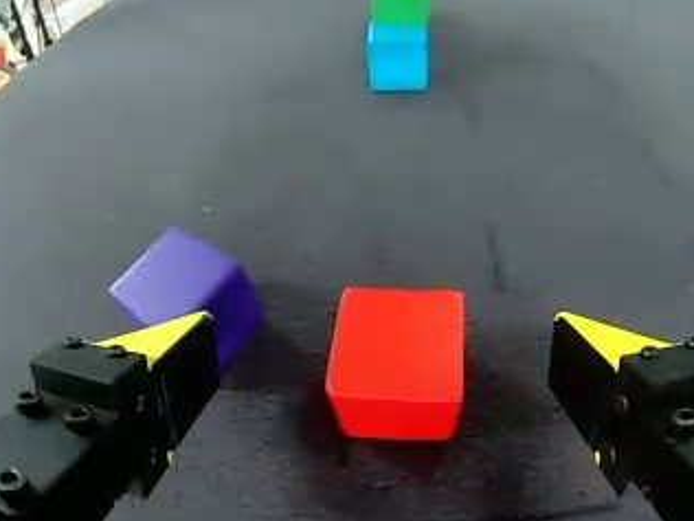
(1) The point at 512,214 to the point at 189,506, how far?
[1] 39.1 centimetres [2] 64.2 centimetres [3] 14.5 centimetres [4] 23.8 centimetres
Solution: 3
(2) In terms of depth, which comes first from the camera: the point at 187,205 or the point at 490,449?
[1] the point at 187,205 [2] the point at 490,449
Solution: 2
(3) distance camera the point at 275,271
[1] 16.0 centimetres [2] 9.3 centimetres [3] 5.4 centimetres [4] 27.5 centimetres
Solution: 1
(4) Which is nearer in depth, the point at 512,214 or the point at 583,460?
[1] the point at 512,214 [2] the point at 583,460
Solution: 2
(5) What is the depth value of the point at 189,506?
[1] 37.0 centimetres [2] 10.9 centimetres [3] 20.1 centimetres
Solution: 2
